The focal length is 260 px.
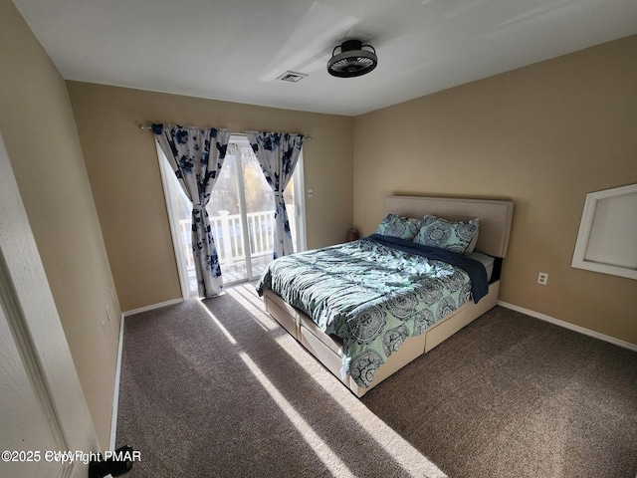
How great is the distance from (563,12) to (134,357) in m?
4.06

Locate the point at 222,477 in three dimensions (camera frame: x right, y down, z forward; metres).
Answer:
(-0.50, 1.25, 1.38)

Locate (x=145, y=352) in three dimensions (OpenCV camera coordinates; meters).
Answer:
(-1.55, 1.02, 2.37)

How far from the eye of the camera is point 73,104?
2.42 metres

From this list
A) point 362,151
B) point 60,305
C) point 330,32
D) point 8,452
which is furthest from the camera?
point 362,151

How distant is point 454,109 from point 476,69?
1.76 feet

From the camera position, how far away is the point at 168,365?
220 centimetres

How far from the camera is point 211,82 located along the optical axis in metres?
2.58

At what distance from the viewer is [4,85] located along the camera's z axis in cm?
111

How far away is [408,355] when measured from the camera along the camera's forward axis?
2074mm

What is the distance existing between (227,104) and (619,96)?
12.0 feet

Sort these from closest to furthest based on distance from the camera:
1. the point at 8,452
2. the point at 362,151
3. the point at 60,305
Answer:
the point at 8,452, the point at 60,305, the point at 362,151

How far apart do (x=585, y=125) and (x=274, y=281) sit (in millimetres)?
3059

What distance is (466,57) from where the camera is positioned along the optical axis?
2238mm

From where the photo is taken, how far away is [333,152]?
4215 millimetres

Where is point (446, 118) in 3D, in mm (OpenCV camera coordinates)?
(1514, -1431, 3113)

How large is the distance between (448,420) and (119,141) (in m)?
3.69

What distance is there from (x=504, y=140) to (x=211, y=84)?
9.91ft

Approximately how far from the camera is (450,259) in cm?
259

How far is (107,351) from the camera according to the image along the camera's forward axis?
193 cm

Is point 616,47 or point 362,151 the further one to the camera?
point 362,151

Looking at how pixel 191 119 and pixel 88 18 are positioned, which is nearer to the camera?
pixel 88 18

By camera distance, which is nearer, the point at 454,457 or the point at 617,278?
the point at 454,457
